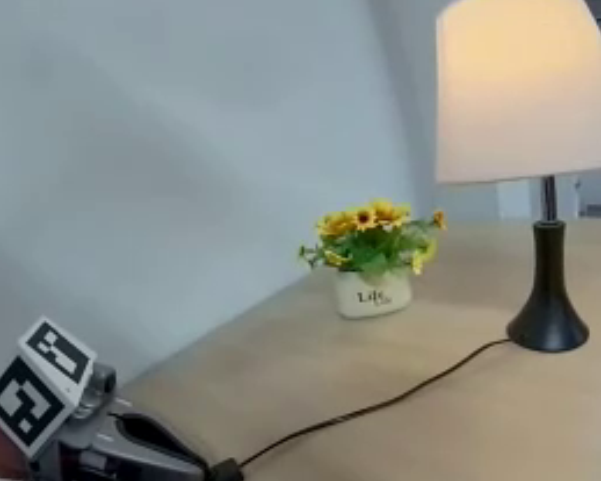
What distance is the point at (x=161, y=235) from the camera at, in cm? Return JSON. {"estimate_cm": 66.6}
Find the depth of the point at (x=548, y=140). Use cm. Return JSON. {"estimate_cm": 25.7}
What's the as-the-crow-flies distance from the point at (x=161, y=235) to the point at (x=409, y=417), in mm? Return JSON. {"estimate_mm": 554}
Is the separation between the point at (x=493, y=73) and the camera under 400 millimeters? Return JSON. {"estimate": true}
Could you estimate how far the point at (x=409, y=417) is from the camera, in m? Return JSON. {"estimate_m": 0.297}
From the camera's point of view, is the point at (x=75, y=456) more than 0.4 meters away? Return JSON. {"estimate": false}
